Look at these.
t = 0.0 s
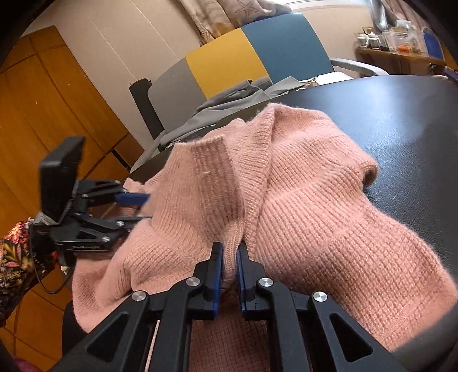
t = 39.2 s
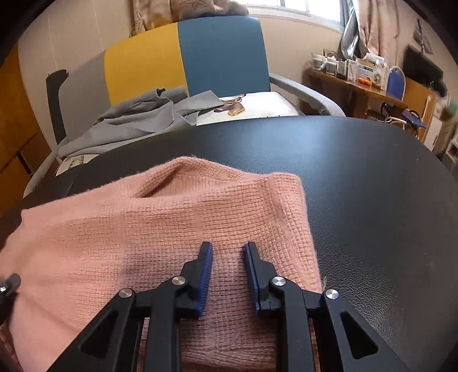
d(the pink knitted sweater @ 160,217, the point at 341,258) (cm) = 14.7
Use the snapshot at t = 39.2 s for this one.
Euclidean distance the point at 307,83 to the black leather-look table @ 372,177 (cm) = 112.4
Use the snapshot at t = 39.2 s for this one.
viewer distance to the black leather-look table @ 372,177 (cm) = 16.9
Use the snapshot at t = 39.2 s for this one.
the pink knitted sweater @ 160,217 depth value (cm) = 12.3
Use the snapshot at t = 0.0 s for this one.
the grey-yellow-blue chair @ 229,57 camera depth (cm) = 74.5
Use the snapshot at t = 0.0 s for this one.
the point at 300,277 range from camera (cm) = 9.1
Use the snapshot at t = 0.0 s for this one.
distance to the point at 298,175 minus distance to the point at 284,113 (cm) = -4.6
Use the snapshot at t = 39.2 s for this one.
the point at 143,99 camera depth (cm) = 54.7
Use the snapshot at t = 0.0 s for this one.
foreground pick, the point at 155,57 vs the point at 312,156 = point at 312,156
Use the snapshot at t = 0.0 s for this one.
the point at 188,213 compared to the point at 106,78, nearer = point at 188,213
